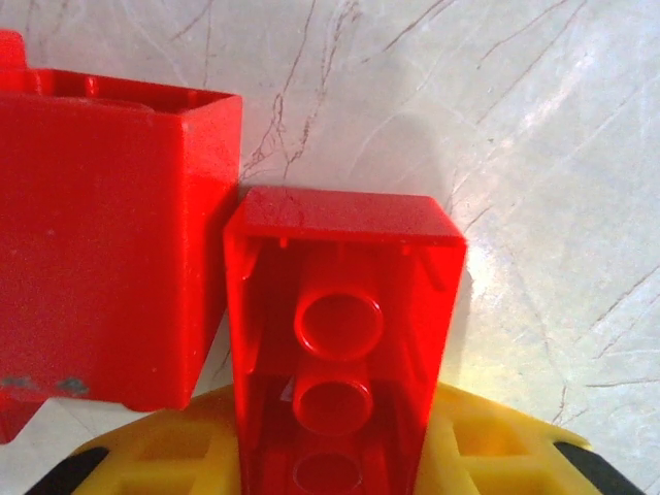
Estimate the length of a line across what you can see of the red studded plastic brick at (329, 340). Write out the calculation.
Physical size: about 3.1 cm
Endpoints: (232, 340), (444, 342)
Size in the image = sqrt((444 - 232)^2 + (342 - 340)^2) = 212 px
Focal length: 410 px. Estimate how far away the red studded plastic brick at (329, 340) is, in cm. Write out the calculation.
Distance = focal length * physical size / size in the image = 410 * 3.1 / 212 = 6.0 cm
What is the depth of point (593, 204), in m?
0.075
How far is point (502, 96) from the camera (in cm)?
6.7
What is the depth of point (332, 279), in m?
0.061
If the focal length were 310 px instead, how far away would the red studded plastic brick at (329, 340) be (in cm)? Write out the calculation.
Distance = focal length * physical size / size in the image = 310 * 3.1 / 212 = 4.5 cm
